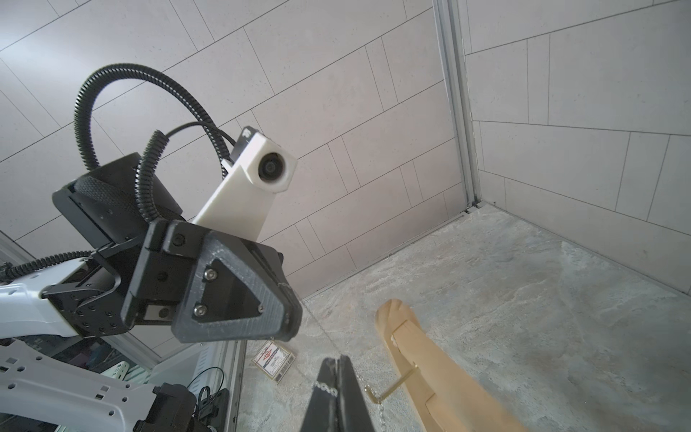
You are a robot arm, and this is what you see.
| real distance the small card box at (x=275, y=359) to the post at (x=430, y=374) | 472 mm |
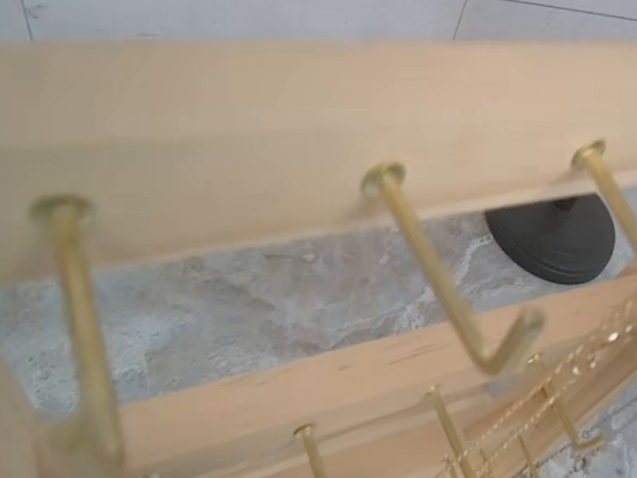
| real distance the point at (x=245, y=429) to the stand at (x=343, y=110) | 90 mm |
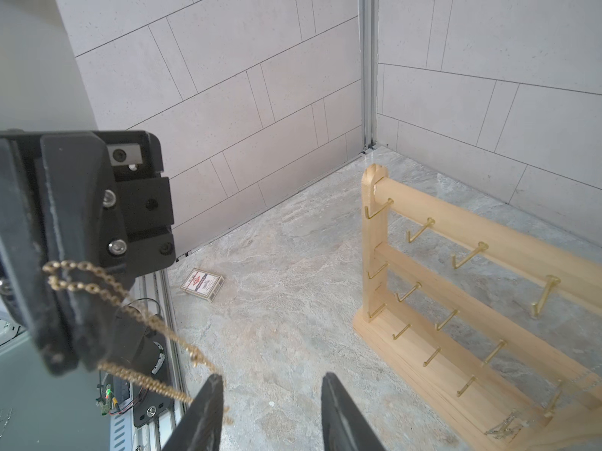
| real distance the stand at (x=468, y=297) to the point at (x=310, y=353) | 265 mm |
